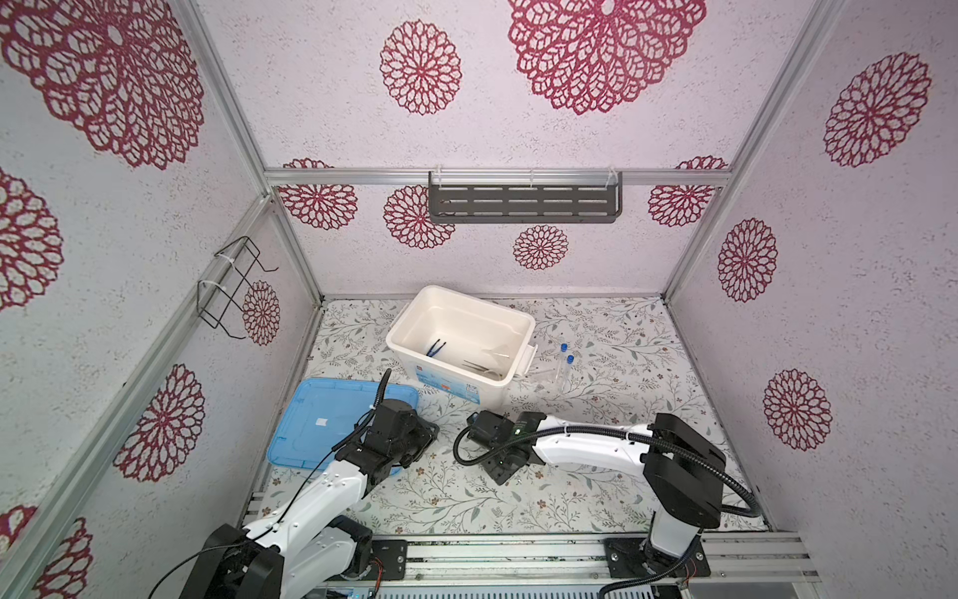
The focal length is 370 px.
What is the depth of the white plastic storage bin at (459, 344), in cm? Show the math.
Opposite edges: (392, 320), (526, 368)
True span ≈ 35.8 cm
Apparent span = √((526 - 392)² + (368 - 320)²) = 142 px
Distance from the camera = focal length × true span / apparent span = 370 × 35.8 / 142 = 93.3 cm
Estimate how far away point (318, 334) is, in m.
1.158
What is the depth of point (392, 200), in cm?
102.1
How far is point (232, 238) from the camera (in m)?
0.843
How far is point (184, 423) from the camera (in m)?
0.719
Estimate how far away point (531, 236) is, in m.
1.120
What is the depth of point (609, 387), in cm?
102.3
